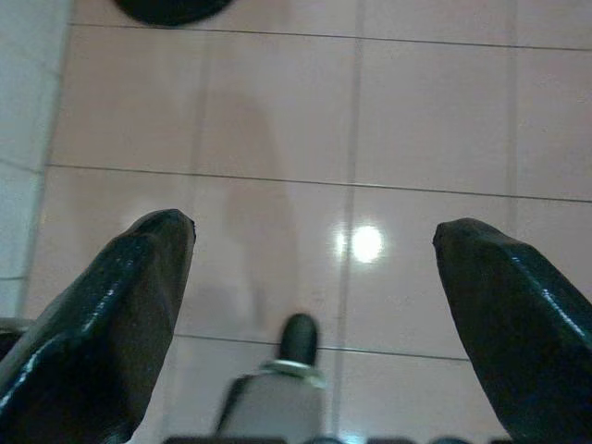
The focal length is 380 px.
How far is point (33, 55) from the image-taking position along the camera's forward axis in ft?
2.34

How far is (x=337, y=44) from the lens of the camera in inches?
27.91

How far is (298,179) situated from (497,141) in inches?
14.50

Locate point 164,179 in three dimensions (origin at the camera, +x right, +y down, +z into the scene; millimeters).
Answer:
(-237, -69, 688)

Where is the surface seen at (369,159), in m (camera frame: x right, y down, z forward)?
(0.137, -0.105, 0.682)

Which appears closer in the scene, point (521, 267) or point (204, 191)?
point (521, 267)

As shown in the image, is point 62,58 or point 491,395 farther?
point 62,58

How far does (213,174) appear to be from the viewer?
685 mm

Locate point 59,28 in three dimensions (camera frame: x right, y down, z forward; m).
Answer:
(-0.451, -0.365, 0.726)

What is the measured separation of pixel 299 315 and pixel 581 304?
603mm

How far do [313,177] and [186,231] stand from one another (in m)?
0.59

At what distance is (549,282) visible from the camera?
0.214ft

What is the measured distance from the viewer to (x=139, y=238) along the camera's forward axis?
0.08 m

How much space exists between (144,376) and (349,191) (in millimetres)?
623

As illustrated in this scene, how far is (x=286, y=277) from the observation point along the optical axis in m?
0.66

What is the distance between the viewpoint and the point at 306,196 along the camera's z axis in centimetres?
67.6

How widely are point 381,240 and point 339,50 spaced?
1.196ft

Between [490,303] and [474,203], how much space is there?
0.66 meters

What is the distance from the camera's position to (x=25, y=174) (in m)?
0.69

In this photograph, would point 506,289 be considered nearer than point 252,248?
Yes

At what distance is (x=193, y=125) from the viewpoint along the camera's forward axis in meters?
0.70
